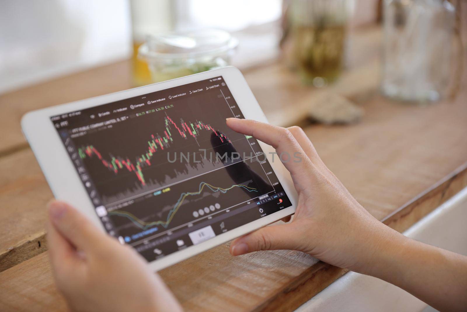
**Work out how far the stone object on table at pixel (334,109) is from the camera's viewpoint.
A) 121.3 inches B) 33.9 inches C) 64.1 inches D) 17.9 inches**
B

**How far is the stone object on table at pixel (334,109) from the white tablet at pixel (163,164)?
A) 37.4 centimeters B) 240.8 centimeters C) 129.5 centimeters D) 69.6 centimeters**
A

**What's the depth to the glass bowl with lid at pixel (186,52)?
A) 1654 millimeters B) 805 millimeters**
B

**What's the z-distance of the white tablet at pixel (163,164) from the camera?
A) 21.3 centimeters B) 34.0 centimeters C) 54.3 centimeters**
C

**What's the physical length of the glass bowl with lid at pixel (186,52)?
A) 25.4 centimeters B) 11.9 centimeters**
B

